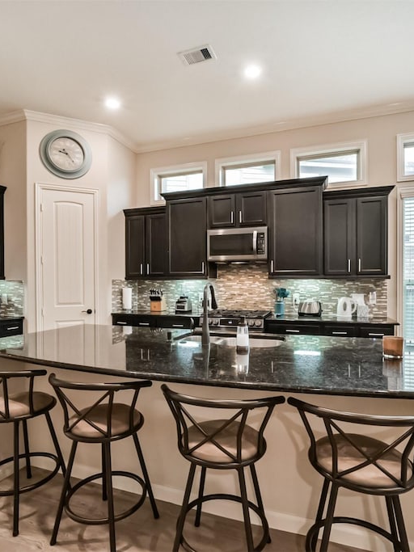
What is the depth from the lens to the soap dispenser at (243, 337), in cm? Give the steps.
Opposite edges: (242, 317), (242, 354)
Real span parallel to the image plane ≈ 22.2 cm
Span in the image = 354 − 317 = 37 px
Focal length ≈ 340 px
Depth = focal length × real span ÷ span in the image = 340 × 22.2 ÷ 37 = 204.0 cm
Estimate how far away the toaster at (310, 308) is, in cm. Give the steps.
Opposite edges: (298, 308), (322, 309)
Real span parallel to the image plane ≈ 31.1 cm
Span in the image = √((322 − 298)² + (309 − 308)²) = 24 px
Depth = focal length × real span ÷ span in the image = 340 × 31.1 ÷ 24 = 440.6 cm
